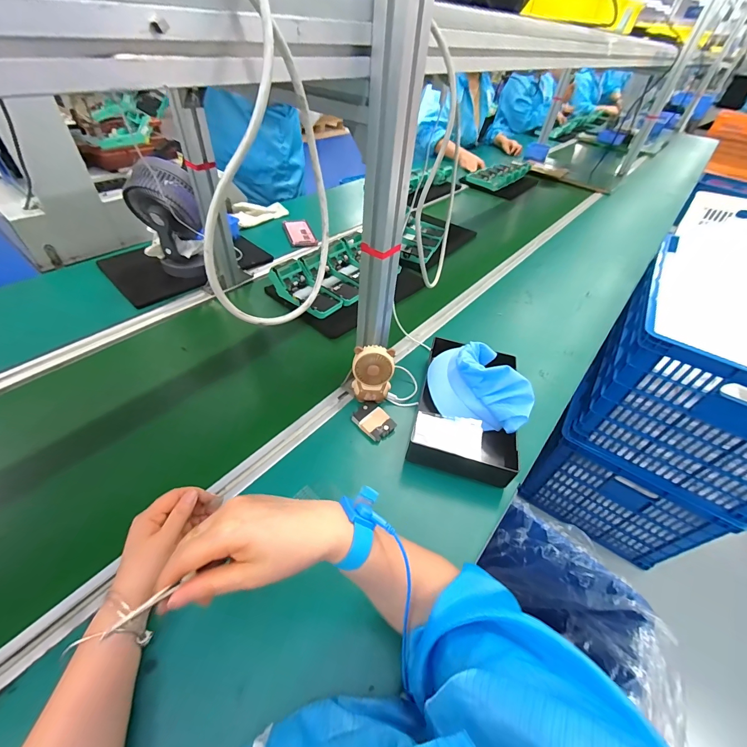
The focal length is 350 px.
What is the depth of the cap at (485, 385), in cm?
61.1
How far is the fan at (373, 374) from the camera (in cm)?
59.2
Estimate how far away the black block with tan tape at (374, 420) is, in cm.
59.3
